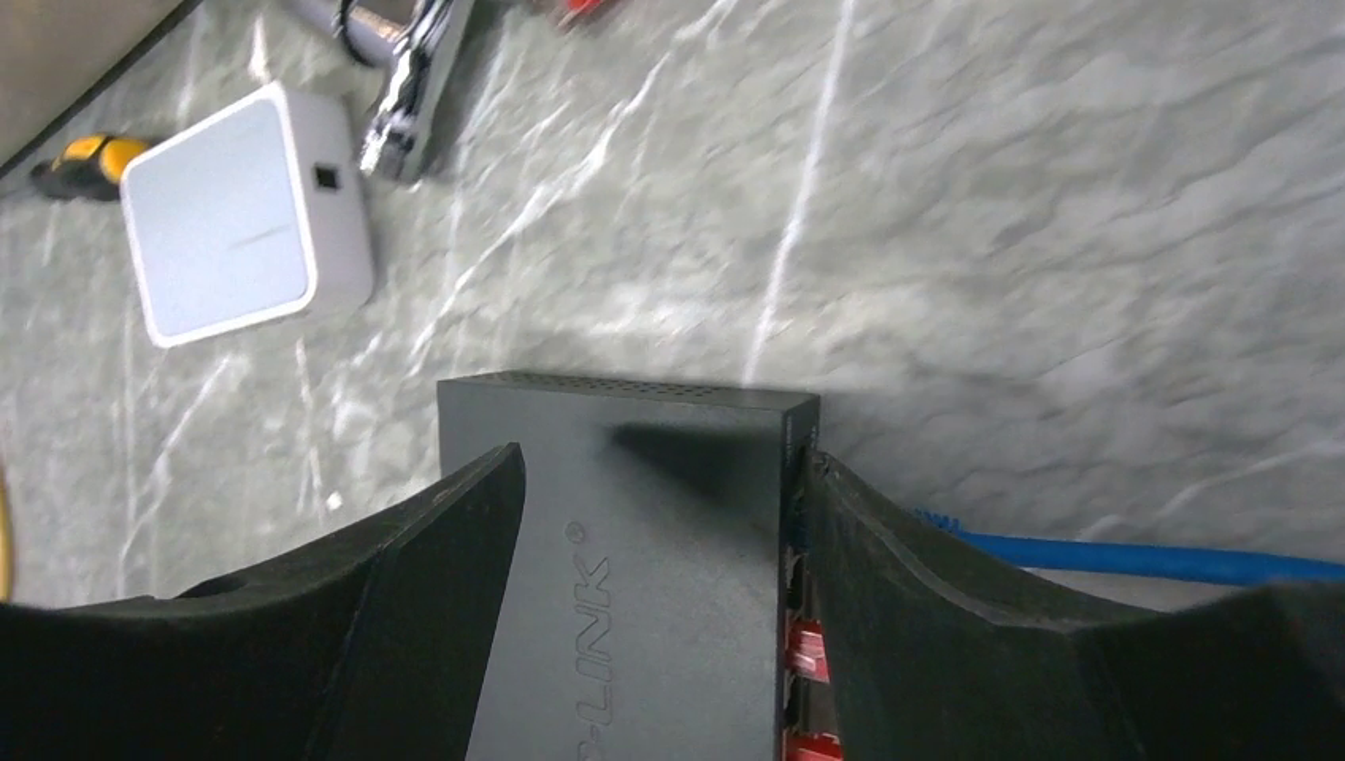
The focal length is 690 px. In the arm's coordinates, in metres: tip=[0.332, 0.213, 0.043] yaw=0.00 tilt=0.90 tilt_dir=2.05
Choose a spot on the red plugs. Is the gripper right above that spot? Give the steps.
Red plugs: pixel (806, 650)
Going straight down, the gripper lands at: (666, 460)
Error right in the picture ≈ 0.028 m
Error up in the picture ≈ -0.043 m
Picture right, in the arm's axes = (cos(yaw), sin(yaw)) = (cos(0.00), sin(0.00)) = (1.000, 0.000)
Picture up, in the arm's axes = (-sin(yaw), cos(yaw)) = (0.000, 1.000)
Move = error right * picture right + error up * picture up = 0.028 * (1.000, 0.000) + (-0.043) * (0.000, 1.000) = (0.028, -0.043) m
New position = tip + move = (0.332, 0.213) + (0.028, -0.043) = (0.360, 0.170) m
Distance to move = sqrt(0.028^2 + (-0.043)^2) = 0.051 m
Lined up (within 0.02 m)? 0.051 >= 0.02, so no
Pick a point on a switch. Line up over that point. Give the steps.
Switch: pixel (635, 555)
Going straight down, the gripper lands at: (666, 460)
Error right in the picture ≈ -0.008 m
Error up in the picture ≈ -0.023 m
Picture right, in the arm's axes = (cos(yaw), sin(yaw)) = (cos(0.00), sin(0.00)) = (1.000, 0.000)
Picture up, in the arm's axes = (-sin(yaw), cos(yaw)) = (0.000, 1.000)
Move = error right * picture right + error up * picture up = -0.008 * (1.000, 0.000) + (-0.023) * (0.000, 1.000) = (-0.008, -0.023) m
New position = tip + move = (0.332, 0.213) + (-0.008, -0.023) = (0.324, 0.190) m
Distance to move = sqrt((-0.008)^2 + (-0.023)^2) = 0.024 m
Lined up before the move (within 0.02 m)? 0.024 >= 0.02, so no
